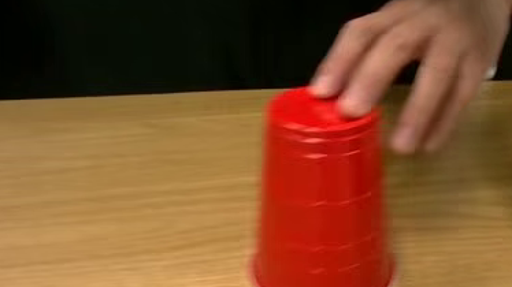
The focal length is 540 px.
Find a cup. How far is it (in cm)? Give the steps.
Pixel: (322, 258)
Edges: (262, 198), (383, 209)
Apparent span = √((383 − 262)² + (209 − 198)²) = 121 px
Actual span ≈ 7.1 cm
Distance from the camera = focal length × actual span ÷ apparent span = 540 × 7.1 ÷ 121 = 31.7 cm
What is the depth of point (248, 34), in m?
0.633
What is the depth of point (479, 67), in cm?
33.0
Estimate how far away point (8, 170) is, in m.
0.453
